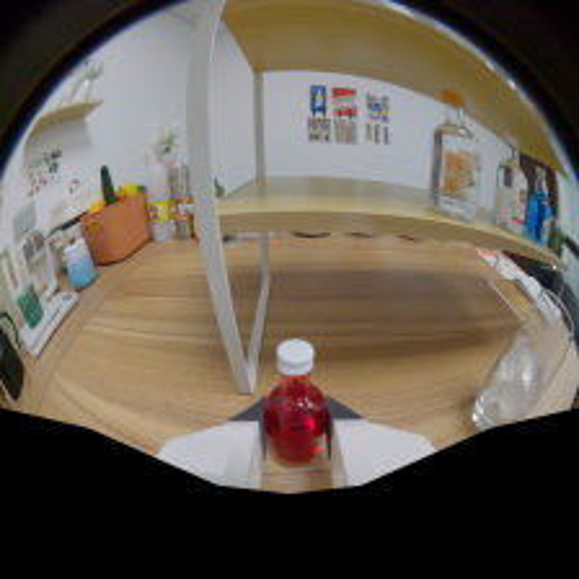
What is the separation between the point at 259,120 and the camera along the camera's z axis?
0.712 feet

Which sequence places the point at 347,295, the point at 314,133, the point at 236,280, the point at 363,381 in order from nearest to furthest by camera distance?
1. the point at 363,381
2. the point at 347,295
3. the point at 236,280
4. the point at 314,133

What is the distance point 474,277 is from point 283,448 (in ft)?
1.619

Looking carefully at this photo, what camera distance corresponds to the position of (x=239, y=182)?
170.6 centimetres

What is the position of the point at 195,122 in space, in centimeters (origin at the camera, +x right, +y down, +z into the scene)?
(-4.2, -7.5, 7.2)

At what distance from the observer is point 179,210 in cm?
48.7

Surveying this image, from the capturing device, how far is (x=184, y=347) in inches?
9.22

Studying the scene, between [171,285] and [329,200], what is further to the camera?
[171,285]

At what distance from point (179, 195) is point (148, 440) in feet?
1.725

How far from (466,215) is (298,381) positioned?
141 millimetres

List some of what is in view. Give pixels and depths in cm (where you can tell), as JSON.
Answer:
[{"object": "clear spirit bottle", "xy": [456, 161]}, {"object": "wooden shelf", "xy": [376, 208], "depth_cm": 10.8}, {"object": "clear glass cup", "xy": [507, 386]}, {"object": "white shelf post", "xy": [213, 244], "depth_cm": 10.8}, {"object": "wooden table", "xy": [389, 324], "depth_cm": 26.3}, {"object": "orange pot", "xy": [117, 226], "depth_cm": 40.3}]

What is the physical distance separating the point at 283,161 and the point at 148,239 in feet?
4.733

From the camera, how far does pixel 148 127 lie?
31.67 inches

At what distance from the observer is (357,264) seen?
400 mm

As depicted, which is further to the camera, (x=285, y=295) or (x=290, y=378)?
(x=285, y=295)

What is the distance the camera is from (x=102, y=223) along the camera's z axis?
14.77 inches

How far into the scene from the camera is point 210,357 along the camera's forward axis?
22.4 centimetres

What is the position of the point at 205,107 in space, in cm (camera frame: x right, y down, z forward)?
(-3.7, -8.1, 6.8)
